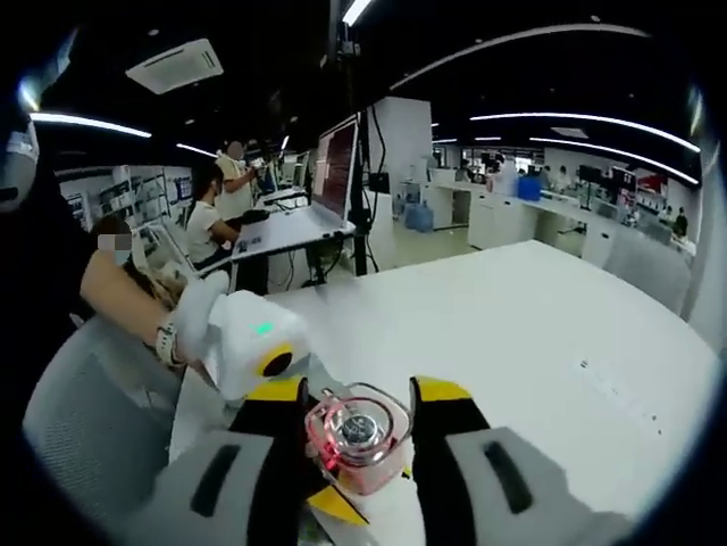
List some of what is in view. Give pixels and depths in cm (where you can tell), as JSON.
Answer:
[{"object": "grey chair", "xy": [80, 421]}, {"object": "clear square cap", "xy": [358, 438]}, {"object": "white table", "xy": [511, 330], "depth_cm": 34.9}]

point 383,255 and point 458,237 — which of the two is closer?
point 383,255

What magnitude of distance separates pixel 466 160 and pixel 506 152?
3.313ft

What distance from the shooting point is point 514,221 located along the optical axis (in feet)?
6.812

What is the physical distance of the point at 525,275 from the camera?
527mm

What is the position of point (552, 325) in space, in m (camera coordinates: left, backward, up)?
(-0.360, -0.336, -0.100)

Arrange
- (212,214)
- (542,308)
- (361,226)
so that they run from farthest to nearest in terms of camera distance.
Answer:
(212,214)
(361,226)
(542,308)

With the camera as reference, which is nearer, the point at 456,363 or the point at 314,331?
the point at 456,363

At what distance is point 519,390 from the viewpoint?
0.774ft

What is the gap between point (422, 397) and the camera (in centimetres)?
7.9

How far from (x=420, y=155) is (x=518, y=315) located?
4089mm

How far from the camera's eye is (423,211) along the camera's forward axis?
3.267 m

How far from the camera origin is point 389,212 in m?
2.088

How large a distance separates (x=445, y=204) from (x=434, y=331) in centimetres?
339.2

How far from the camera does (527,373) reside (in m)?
0.258

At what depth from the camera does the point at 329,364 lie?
0.323 m

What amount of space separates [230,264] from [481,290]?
4.461 feet

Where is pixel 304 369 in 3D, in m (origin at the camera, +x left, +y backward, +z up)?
(0.044, -0.173, -0.075)
